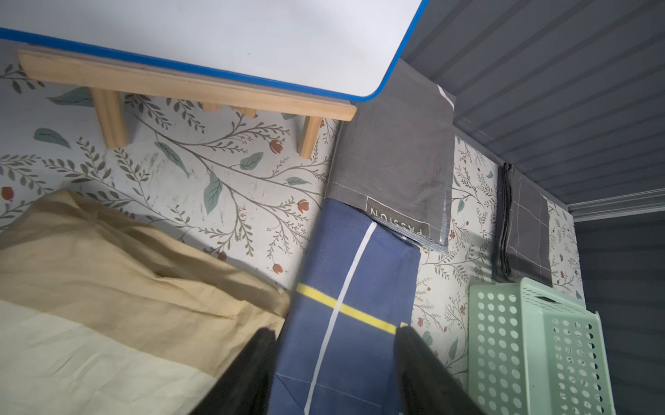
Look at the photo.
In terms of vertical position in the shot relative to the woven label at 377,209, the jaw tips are further down.
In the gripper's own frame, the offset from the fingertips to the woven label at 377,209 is 0.061 metres to the right, 0.054 metres down and 0.210 metres forward.
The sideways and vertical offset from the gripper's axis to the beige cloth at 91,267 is 0.172 metres to the left and 0.023 metres down.
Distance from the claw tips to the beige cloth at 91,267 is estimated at 0.186 metres.
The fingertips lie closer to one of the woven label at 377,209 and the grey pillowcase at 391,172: the woven label.
